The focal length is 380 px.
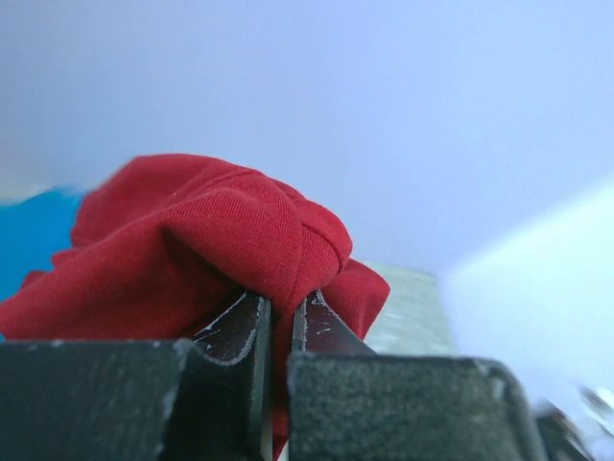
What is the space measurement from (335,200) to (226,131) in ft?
0.858

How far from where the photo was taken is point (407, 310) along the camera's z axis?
0.955 metres

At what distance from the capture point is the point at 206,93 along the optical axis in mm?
495

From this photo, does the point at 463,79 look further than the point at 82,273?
Yes

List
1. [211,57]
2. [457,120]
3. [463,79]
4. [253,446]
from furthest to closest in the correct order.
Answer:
1. [457,120]
2. [463,79]
3. [211,57]
4. [253,446]

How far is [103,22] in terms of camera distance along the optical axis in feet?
1.327

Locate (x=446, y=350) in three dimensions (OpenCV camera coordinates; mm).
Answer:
(365, 303, 967)

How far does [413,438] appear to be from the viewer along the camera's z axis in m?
0.029

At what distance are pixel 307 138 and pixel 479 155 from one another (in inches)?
12.40

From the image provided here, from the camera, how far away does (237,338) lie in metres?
0.080

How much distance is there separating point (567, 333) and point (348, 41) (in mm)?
794

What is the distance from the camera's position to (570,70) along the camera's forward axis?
1.733 feet

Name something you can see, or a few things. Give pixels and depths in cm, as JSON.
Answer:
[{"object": "red cloth", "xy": [201, 240], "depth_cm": 10.5}]

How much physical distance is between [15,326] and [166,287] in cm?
4.5

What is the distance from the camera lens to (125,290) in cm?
11.5

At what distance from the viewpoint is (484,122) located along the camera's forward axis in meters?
0.597

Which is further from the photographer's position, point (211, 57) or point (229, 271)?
point (211, 57)

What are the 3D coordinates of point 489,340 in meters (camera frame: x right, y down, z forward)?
(0.478, 0.279, 0.968)
